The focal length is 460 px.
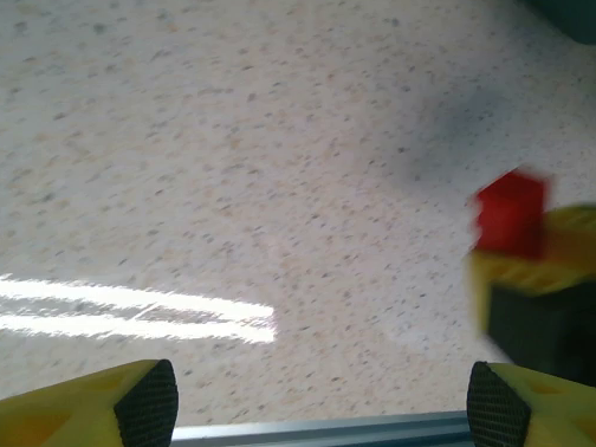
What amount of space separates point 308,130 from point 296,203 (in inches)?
1.62

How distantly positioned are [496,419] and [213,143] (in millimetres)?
182

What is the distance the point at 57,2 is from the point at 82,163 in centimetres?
6.4

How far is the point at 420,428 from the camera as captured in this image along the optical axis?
37.5 cm

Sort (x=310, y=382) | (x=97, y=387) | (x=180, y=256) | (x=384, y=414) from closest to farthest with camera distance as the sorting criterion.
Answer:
(x=97, y=387)
(x=180, y=256)
(x=310, y=382)
(x=384, y=414)

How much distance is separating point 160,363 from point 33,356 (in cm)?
16.3

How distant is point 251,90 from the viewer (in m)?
0.23

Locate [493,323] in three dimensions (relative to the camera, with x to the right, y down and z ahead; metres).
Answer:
(0.091, 0.046, 0.210)

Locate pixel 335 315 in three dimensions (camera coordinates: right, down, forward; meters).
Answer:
(0.024, 0.059, 0.295)

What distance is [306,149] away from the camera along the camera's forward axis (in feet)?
0.83

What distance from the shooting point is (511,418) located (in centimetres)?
7.5

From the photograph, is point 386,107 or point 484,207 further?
point 386,107

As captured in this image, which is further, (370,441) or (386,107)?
(370,441)

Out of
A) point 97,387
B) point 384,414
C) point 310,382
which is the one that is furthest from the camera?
point 384,414

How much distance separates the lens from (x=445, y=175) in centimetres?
30.7

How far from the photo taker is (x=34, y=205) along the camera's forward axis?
0.652 ft

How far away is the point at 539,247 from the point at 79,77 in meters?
0.23

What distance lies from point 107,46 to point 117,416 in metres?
0.17

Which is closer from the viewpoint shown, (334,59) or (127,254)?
(127,254)

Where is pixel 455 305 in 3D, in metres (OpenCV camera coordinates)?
(0.122, 0.063, 0.350)

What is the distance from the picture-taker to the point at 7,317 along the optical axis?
20.6cm

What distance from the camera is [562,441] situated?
0.196 ft

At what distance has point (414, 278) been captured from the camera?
1.052 ft
